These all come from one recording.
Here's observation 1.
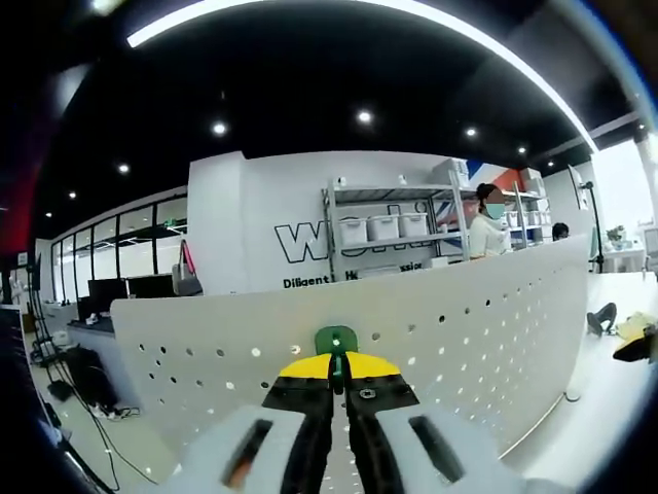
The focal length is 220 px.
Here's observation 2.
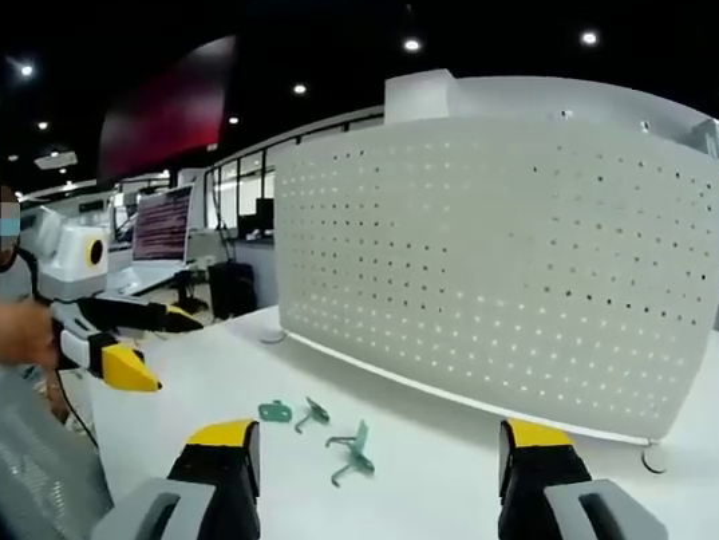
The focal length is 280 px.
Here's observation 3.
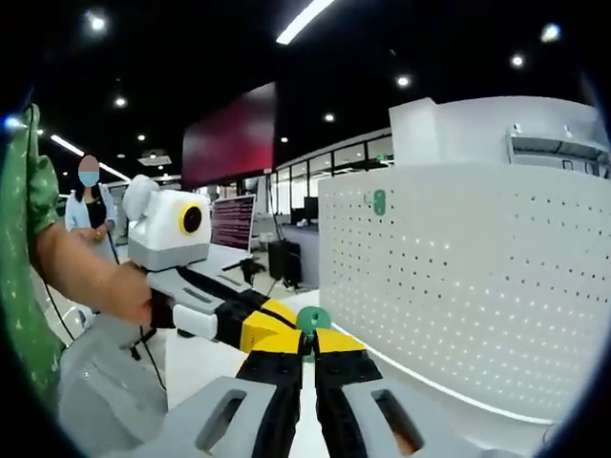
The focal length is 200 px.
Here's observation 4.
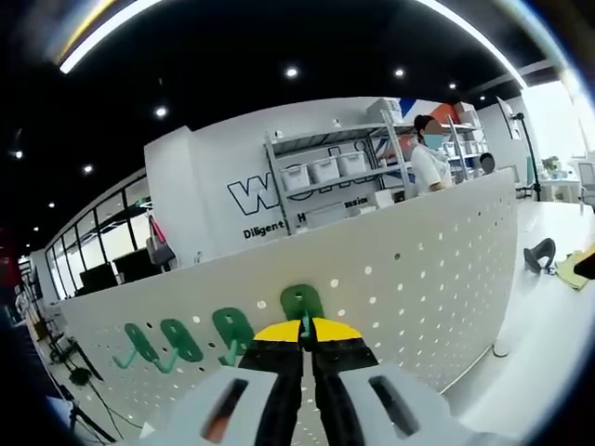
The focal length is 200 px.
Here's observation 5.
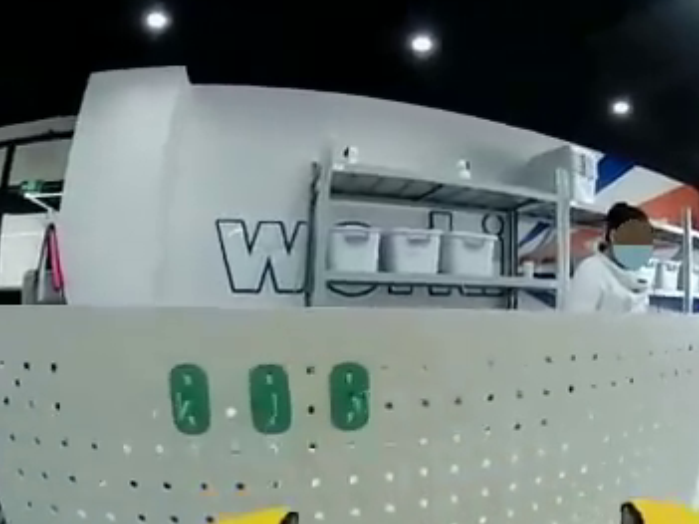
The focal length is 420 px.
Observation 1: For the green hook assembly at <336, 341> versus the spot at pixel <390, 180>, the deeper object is the spot at pixel <390, 180>.
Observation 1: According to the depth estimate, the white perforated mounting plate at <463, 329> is 0.14 metres from the camera.
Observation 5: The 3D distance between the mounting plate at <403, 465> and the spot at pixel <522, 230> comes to 3.07 metres.
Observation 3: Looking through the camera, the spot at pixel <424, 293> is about 0.28 metres away.
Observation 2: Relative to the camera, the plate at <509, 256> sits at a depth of 0.28 metres.
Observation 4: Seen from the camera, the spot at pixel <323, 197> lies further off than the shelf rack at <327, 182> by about 0.59 metres.
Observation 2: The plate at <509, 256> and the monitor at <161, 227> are 0.92 metres apart.
